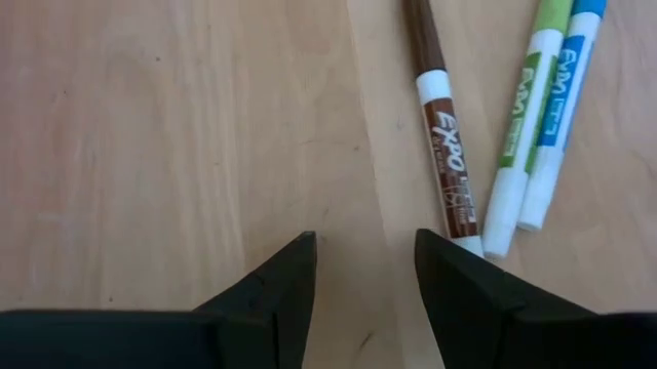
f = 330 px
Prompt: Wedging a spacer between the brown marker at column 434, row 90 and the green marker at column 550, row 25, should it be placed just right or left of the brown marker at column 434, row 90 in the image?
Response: right

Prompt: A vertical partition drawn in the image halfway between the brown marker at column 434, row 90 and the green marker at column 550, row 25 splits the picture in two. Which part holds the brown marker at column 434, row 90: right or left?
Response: left

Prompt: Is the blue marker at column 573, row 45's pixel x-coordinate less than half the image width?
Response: no

